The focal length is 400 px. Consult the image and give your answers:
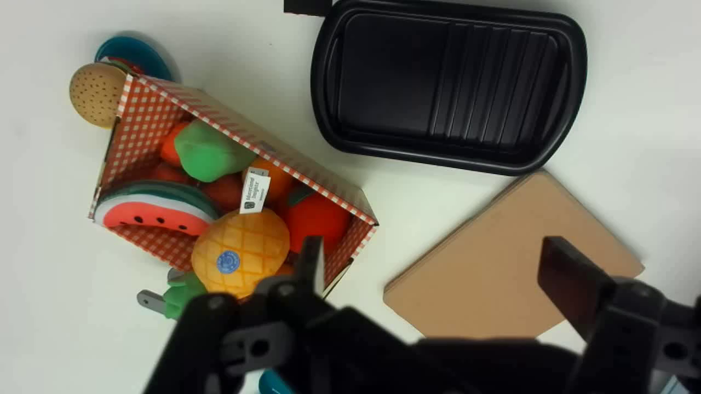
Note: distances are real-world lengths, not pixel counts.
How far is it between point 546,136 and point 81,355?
0.80 metres

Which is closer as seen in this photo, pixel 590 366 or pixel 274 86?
pixel 590 366

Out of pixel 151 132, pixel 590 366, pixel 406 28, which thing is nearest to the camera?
pixel 590 366

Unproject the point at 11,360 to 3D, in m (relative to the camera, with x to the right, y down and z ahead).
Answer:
(-0.627, 0.297, 0.740)

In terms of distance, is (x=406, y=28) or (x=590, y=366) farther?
(x=406, y=28)

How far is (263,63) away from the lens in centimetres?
43.3

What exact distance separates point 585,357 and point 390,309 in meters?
0.48

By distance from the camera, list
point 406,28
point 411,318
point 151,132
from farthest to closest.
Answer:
point 411,318, point 151,132, point 406,28

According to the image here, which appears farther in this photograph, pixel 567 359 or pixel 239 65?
pixel 239 65

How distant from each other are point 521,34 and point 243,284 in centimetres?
34.9

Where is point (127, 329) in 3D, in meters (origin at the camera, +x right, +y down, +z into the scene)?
(-0.363, 0.210, 0.648)

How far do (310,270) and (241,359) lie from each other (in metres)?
0.03

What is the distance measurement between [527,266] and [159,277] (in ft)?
1.65

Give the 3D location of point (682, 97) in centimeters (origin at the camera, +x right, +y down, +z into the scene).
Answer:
(31.3, -9.6, 38.3)

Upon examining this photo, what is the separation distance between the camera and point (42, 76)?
482 millimetres

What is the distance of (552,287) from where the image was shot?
151 millimetres

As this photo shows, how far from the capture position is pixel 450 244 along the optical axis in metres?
0.48

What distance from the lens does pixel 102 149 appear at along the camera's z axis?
51.1 centimetres

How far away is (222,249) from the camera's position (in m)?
0.36

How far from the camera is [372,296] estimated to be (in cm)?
53.8

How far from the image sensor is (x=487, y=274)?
1.598 feet

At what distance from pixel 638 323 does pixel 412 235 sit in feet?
1.30

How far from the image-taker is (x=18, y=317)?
2.243 ft
